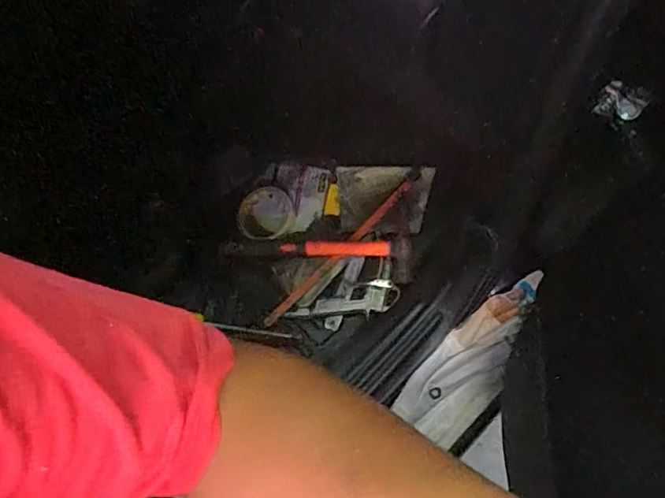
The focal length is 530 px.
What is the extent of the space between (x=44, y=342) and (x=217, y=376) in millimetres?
91

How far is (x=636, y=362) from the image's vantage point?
1.982ft

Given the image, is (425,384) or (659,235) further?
(425,384)

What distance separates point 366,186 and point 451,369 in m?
0.290

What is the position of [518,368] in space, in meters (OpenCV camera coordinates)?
(0.236, 0.151, 0.668)

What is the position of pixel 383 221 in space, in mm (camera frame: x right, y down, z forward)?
(73, -40, 759)

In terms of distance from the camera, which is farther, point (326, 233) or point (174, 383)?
point (326, 233)

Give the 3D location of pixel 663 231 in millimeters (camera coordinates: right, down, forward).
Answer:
(348, -19, 554)

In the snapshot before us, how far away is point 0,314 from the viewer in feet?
0.642

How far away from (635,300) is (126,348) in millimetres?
561

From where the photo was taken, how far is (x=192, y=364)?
26.5cm

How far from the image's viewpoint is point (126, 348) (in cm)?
24.0

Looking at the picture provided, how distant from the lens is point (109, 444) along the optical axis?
0.728 ft

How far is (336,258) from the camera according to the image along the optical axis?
76.1 centimetres

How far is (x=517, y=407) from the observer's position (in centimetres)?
67.4

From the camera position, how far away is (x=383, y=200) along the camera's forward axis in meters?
0.773

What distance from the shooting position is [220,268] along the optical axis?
0.797m

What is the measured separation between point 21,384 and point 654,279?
0.602m

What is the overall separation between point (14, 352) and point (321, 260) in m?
0.579

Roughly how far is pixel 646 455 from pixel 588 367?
113 mm

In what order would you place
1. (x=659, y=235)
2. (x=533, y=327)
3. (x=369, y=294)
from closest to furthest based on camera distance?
(x=659, y=235)
(x=533, y=327)
(x=369, y=294)

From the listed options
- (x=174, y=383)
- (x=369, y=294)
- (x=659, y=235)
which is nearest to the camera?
(x=174, y=383)
